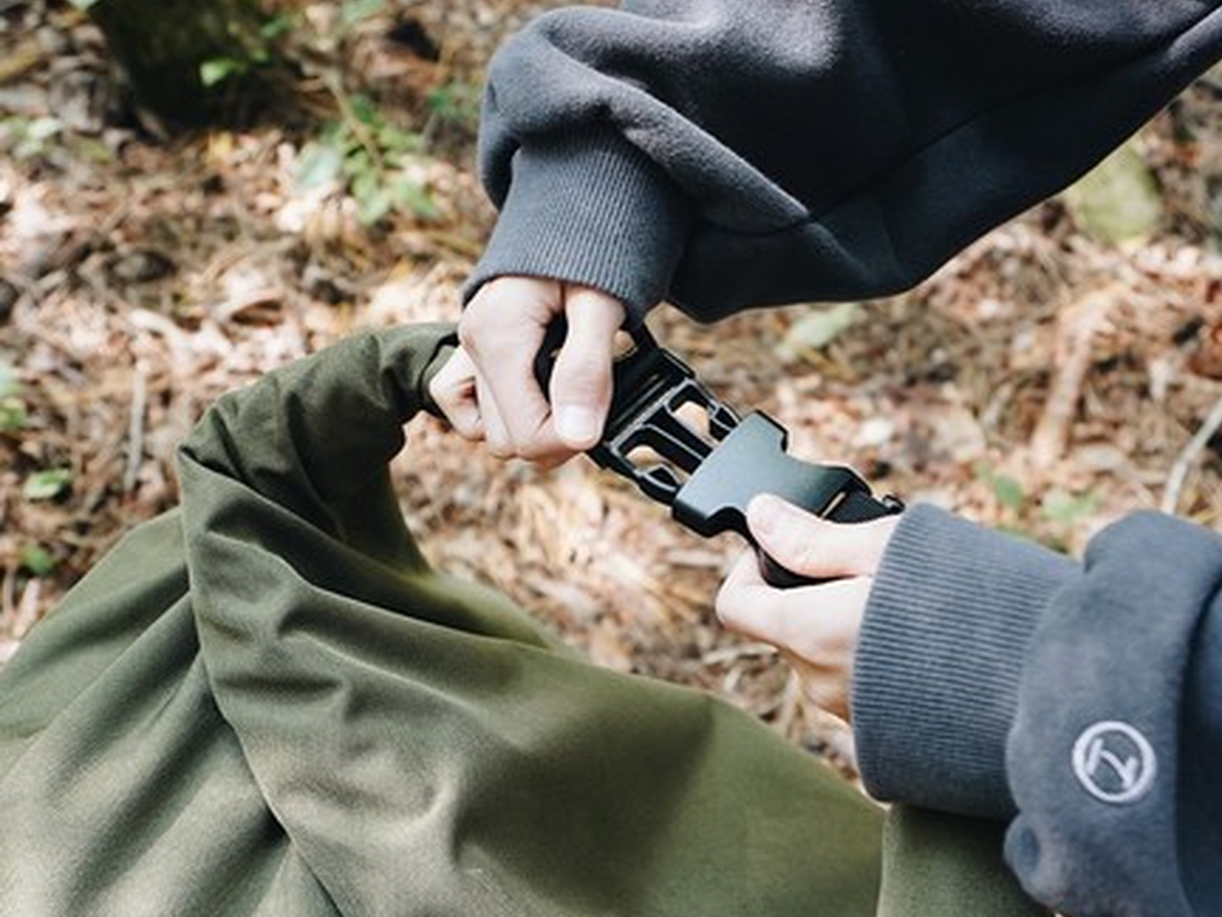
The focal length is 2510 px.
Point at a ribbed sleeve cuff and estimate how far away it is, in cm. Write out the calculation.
Position in the image: (946, 660)
Opposite edges: (920, 805), (971, 525)
Span in pixels = sqrt((971 - 920)**2 + (805 - 525)**2) = 285 px
Actual span ~ 8.0 cm
Distance = focal length * actual span / span in pixels = 2510 * 8.0 / 285 = 70.5 cm
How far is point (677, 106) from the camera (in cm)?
85.5
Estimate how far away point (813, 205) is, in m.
0.892
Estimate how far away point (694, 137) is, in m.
0.839
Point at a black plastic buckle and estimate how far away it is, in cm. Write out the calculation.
Position in the image: (711, 451)
Opposite edges: (541, 355), (861, 522)
Span in pixels = sqrt((861 - 541)**2 + (522 - 355)**2) = 361 px
Actual span ~ 11.7 cm
Distance = focal length * actual span / span in pixels = 2510 * 11.7 / 361 = 81.3 cm
